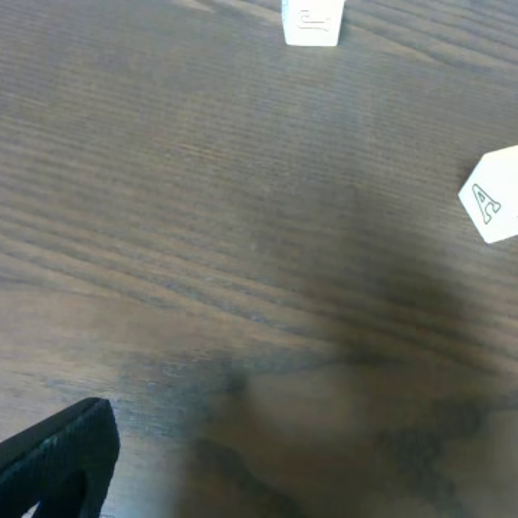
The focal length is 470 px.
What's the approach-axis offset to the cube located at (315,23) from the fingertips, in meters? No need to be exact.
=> That'd be 0.21 meters.
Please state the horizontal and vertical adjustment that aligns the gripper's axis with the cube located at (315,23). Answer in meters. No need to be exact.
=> In the tool frame, pointing the fingers straight at the cube located at (315,23) calls for a shift of 0.01 meters to the left and 0.08 meters up.
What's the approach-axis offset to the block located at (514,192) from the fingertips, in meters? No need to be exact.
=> That'd be 0.12 meters.
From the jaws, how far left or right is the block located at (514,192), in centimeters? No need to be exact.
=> Roughly 8 centimeters to the right for the block located at (514,192).
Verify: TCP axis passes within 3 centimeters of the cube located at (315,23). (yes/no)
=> no
